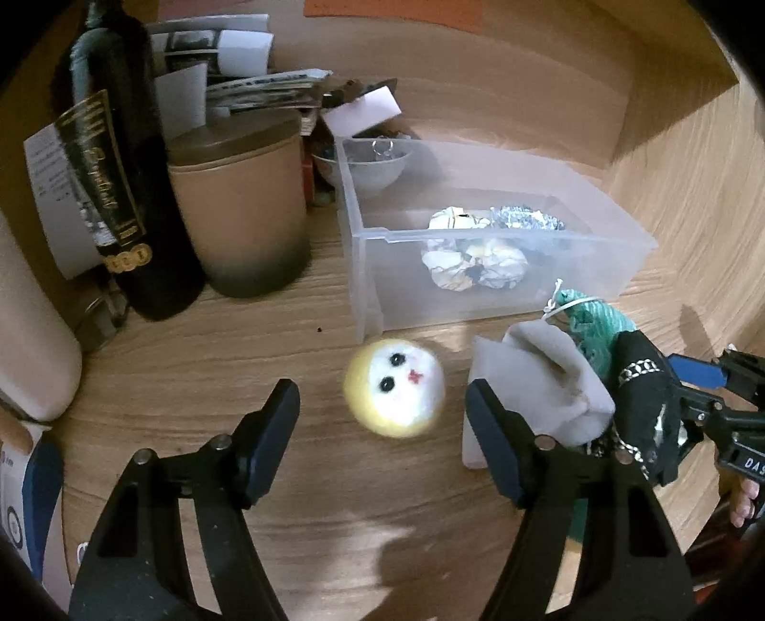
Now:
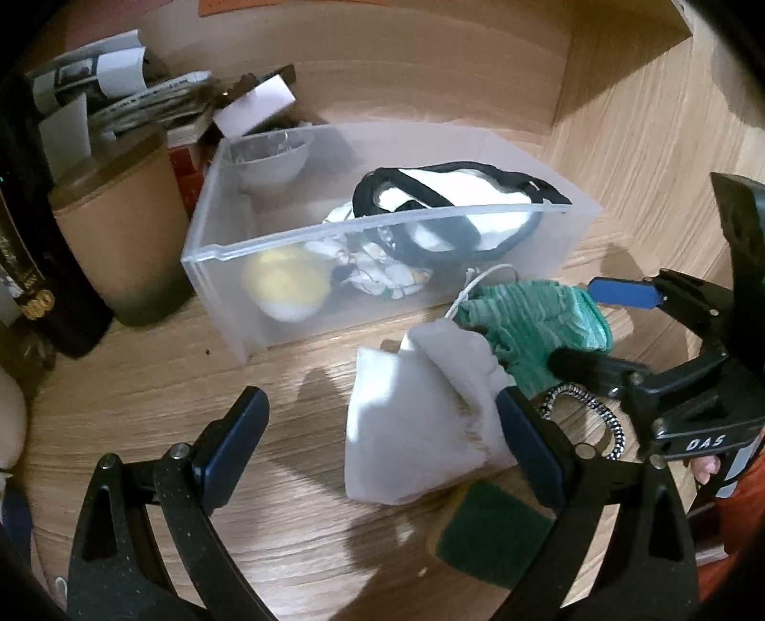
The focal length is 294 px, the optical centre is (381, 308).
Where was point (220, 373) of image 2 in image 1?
[334, 350]
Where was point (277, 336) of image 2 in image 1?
[392, 322]
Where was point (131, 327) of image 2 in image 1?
[227, 298]
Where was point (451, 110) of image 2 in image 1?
[527, 139]
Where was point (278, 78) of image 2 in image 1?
[386, 89]
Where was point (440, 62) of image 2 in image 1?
[521, 93]
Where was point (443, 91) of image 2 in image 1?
[521, 120]
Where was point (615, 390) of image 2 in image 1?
moved
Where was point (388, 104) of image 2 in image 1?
[473, 128]
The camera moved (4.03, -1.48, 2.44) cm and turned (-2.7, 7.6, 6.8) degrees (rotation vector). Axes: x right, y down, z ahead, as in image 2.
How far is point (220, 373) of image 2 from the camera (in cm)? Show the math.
In image 1: (334, 350)
Lens distortion: too large to triangulate
Estimated depth ≈ 14.0 cm
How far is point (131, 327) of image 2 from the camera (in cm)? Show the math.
In image 1: (227, 298)
Lens distortion: too large to triangulate
Estimated depth ≈ 15.0 cm
